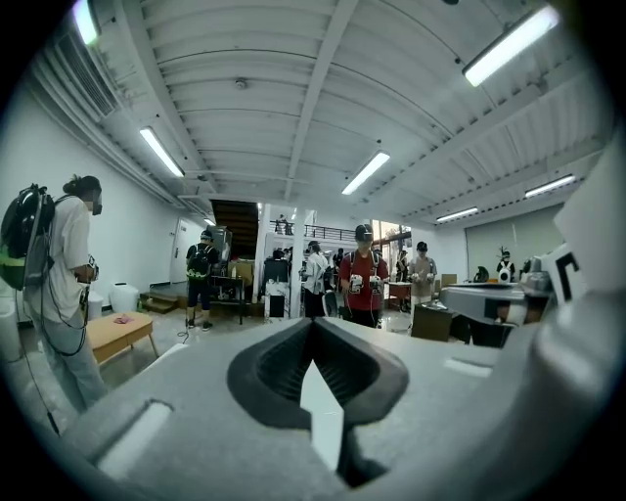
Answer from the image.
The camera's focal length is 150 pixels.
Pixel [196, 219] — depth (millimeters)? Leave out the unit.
4195
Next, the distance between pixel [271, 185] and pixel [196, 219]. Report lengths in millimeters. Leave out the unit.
3268
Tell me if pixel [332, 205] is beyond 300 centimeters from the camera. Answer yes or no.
Yes.
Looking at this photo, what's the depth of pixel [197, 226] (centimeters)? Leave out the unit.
433.4
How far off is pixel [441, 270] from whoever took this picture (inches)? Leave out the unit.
158.1
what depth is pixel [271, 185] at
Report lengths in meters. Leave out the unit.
2.999
